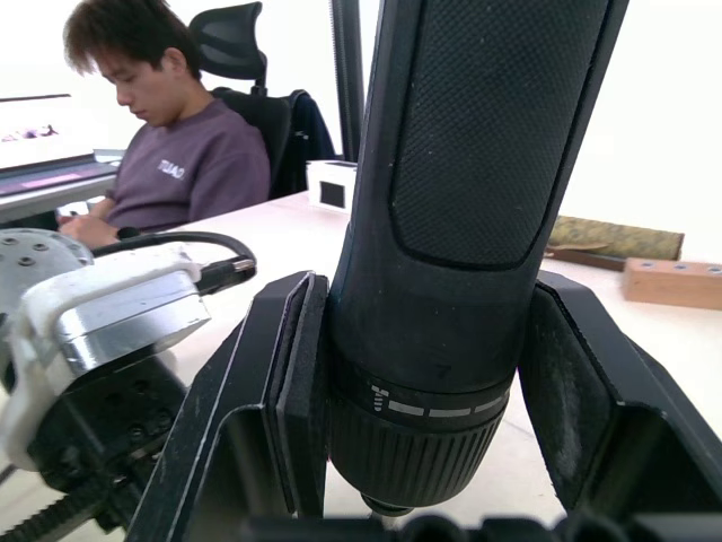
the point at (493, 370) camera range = 7.7 centimetres
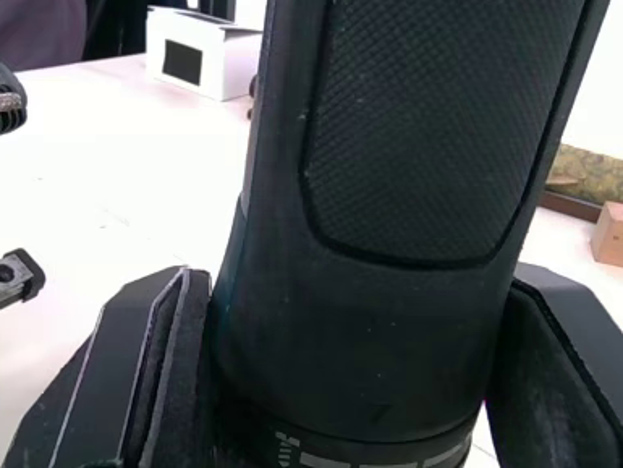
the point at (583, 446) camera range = 6.5 centimetres
